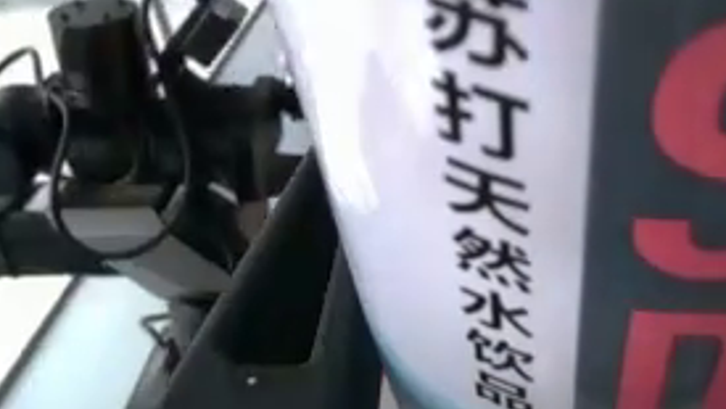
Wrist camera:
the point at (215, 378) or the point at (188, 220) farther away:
point at (188, 220)
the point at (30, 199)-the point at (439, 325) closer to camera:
point at (439, 325)
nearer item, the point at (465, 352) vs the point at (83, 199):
point at (465, 352)
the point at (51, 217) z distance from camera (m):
0.587
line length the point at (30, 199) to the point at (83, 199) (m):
0.039
